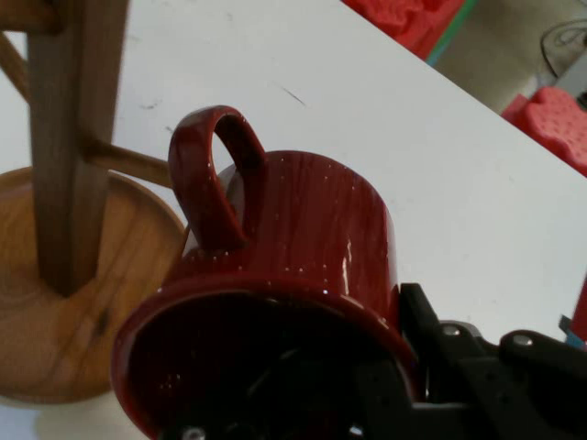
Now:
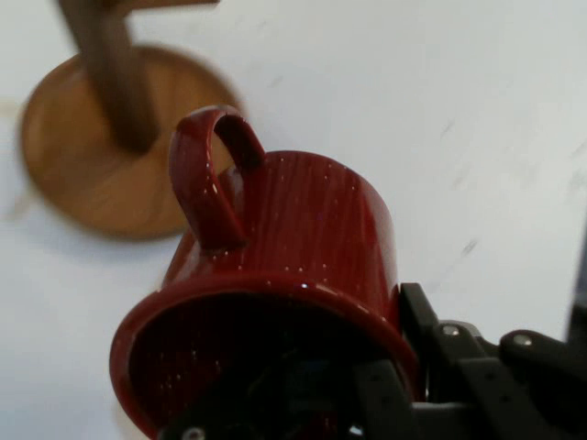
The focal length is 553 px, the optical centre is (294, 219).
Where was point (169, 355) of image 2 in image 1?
moved
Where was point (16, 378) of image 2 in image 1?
out of view
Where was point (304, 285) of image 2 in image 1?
moved
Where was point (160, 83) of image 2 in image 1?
[116, 220]
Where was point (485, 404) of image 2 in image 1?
on the gripper
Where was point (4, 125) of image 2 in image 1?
out of view
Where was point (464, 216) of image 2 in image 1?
out of view
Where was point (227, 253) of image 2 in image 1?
moved
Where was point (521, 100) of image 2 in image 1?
hidden
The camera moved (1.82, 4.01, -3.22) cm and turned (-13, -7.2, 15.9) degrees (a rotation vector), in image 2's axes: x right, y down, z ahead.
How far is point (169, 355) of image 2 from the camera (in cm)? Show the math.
Match in image 1: it moved, so can't triangulate
Depth ≈ 17.3 cm
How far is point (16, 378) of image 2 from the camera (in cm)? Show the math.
Match in image 1: out of view, so can't triangulate
Depth ≈ 31.4 cm
